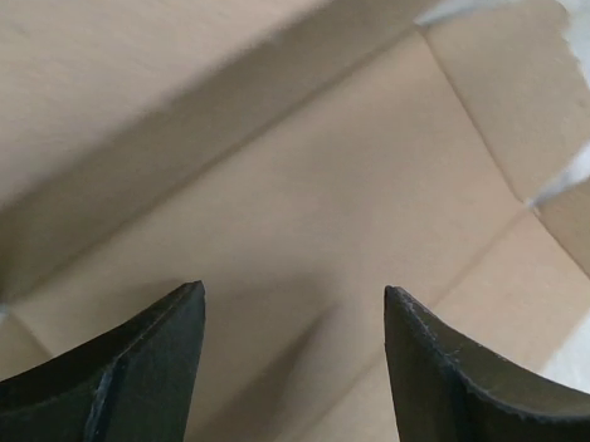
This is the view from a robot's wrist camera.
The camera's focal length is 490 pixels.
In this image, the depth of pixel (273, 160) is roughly 16.8 centimeters.
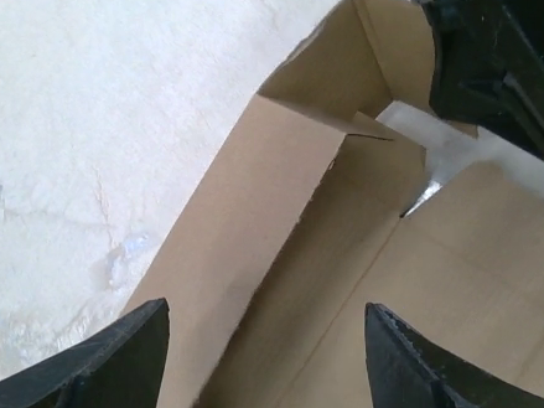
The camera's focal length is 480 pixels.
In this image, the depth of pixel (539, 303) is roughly 23.9 centimeters.
